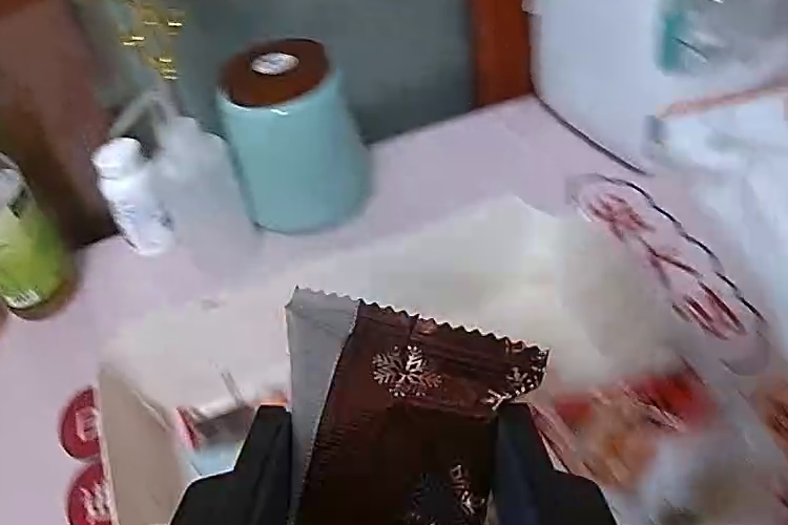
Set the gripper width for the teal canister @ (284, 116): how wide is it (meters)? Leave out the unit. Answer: 0.094
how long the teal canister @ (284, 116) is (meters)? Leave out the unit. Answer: 0.158
